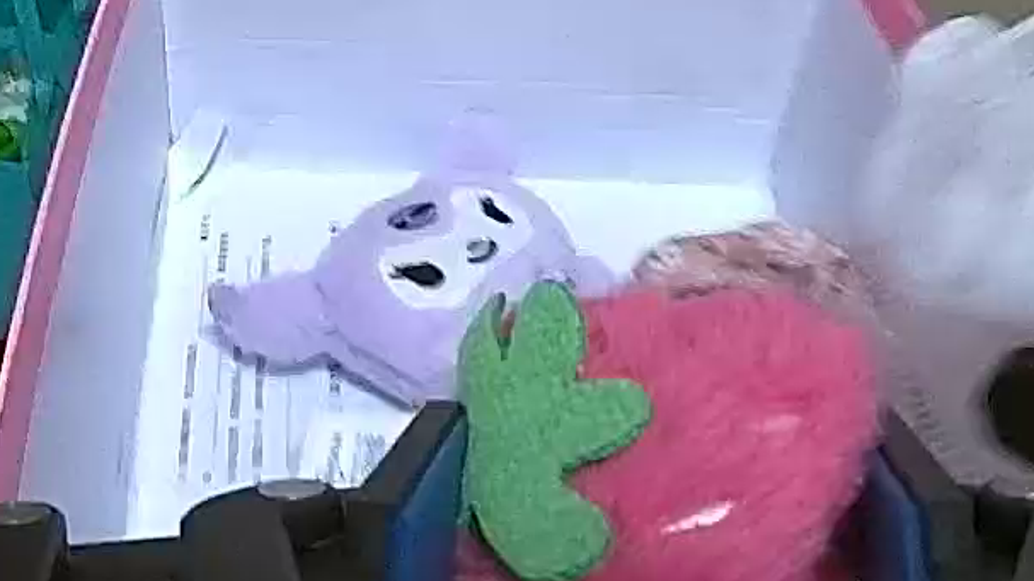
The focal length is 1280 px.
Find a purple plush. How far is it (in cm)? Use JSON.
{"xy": [389, 302], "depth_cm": 31.7}
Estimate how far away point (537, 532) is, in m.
0.125
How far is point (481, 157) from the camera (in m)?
0.378
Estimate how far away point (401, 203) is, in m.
0.343
